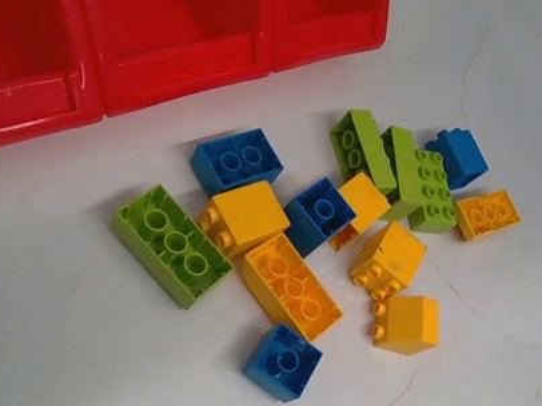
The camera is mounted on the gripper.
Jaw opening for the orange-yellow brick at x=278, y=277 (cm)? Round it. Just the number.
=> 4
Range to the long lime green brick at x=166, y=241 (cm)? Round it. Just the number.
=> 29
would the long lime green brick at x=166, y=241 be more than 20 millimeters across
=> Yes
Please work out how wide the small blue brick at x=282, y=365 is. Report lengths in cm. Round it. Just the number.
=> 3
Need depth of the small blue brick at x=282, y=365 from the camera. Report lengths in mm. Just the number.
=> 304
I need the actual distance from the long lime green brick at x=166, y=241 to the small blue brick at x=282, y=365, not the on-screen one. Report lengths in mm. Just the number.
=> 96
